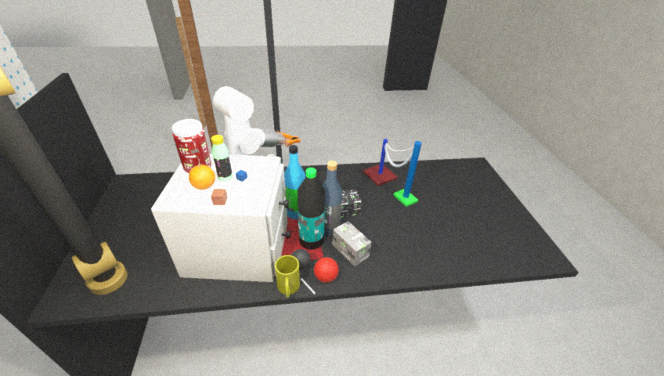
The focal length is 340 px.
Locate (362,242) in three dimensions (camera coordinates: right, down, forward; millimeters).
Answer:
(102, 179, 1109)

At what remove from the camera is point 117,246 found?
3.810ft

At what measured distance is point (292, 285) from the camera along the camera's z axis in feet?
3.335

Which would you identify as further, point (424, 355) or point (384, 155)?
point (424, 355)

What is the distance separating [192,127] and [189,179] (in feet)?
0.484

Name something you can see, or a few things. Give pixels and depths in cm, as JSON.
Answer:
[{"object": "bottle", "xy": [311, 211], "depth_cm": 105.8}, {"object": "jar", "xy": [191, 144], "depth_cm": 93.8}]

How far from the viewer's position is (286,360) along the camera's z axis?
1580mm

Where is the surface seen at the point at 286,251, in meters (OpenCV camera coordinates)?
(-0.159, 0.219, 1.169)

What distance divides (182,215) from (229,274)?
265 millimetres

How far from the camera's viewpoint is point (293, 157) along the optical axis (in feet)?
3.711

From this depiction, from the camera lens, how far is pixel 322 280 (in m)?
1.047

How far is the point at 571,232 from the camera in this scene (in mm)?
2288

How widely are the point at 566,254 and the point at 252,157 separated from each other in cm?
209.6

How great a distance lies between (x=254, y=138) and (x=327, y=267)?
0.526 metres

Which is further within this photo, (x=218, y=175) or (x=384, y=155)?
(x=384, y=155)

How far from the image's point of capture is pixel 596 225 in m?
2.348

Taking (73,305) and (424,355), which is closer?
(73,305)

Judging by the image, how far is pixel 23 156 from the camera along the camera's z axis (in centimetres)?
69.5
